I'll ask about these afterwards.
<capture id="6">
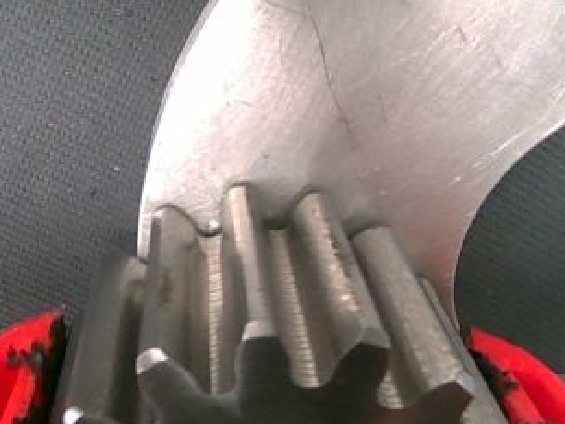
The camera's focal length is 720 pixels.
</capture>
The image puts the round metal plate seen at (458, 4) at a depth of 0.086 meters.
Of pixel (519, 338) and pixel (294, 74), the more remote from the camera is pixel (519, 338).
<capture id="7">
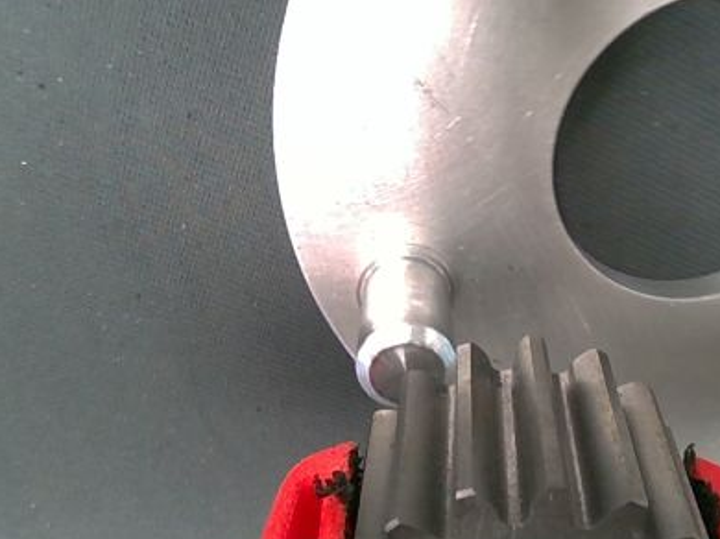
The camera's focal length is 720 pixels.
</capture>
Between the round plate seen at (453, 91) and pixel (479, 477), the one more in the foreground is pixel (479, 477).
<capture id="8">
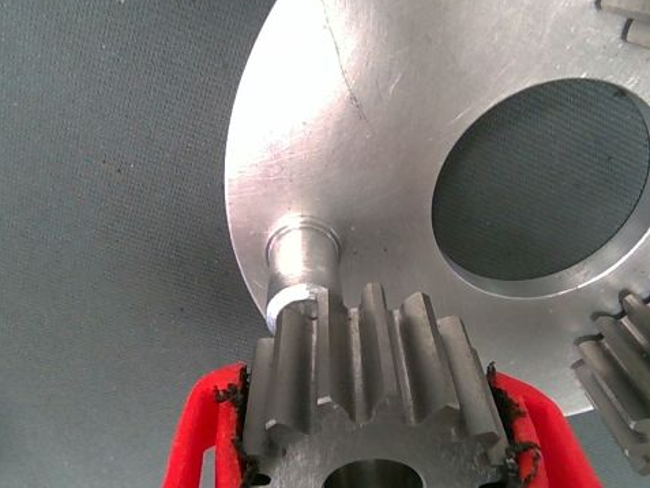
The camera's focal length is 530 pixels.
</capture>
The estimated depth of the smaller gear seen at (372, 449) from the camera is 0.075 meters.
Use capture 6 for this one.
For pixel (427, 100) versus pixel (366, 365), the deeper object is pixel (427, 100).
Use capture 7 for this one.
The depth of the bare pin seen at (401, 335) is 0.109 meters.
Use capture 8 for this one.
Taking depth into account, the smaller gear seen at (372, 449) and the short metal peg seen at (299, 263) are 0.043 meters apart.
